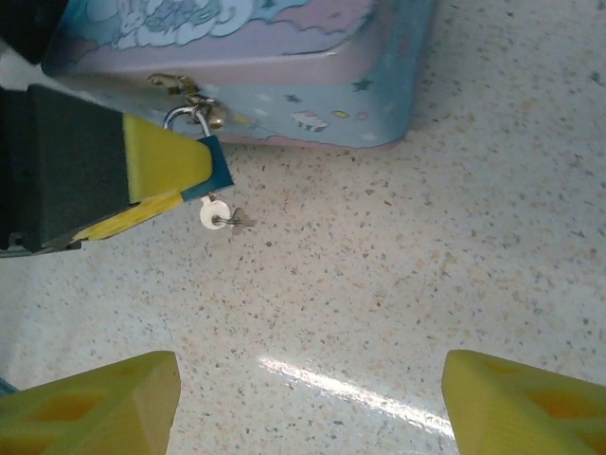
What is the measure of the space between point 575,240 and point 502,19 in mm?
109

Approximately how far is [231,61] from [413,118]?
10.6cm

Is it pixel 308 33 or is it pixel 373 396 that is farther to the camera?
pixel 373 396

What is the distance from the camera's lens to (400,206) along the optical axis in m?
0.20

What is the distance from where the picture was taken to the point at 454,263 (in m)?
0.18

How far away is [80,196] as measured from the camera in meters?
0.14

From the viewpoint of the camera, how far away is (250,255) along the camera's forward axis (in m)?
0.24

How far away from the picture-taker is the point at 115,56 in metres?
0.15

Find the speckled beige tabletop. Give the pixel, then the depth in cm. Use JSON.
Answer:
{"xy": [426, 266], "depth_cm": 18.9}

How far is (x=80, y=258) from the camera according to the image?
0.32m

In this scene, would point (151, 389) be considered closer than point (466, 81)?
Yes

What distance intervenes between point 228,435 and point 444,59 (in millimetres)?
259

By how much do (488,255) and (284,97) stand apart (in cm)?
11.9

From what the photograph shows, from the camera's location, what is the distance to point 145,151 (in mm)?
142

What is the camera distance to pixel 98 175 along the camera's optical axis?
13.7 cm

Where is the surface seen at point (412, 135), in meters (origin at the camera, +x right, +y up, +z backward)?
(0.057, 0.051, -0.194)

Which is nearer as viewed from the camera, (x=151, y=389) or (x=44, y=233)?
(x=151, y=389)

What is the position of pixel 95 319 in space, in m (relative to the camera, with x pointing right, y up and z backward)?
(-0.175, -0.074, -0.308)
